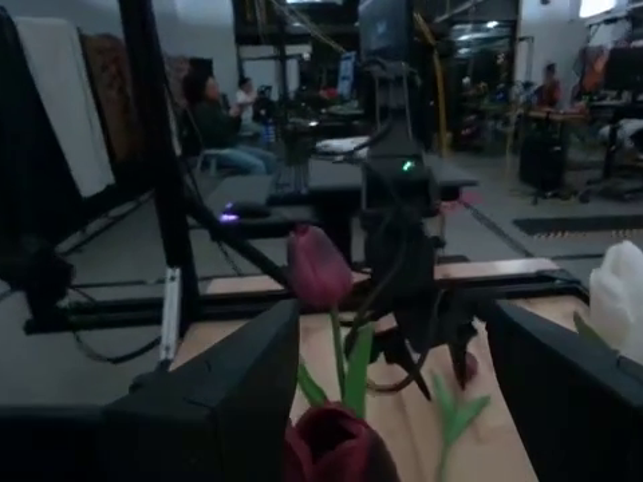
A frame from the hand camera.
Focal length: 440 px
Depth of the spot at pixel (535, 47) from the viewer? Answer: 503.4 centimeters
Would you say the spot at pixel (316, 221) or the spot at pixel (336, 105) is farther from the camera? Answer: the spot at pixel (336, 105)
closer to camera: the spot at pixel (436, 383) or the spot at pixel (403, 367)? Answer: the spot at pixel (403, 367)
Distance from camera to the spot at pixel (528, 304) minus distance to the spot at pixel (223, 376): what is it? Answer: 70.8 centimeters
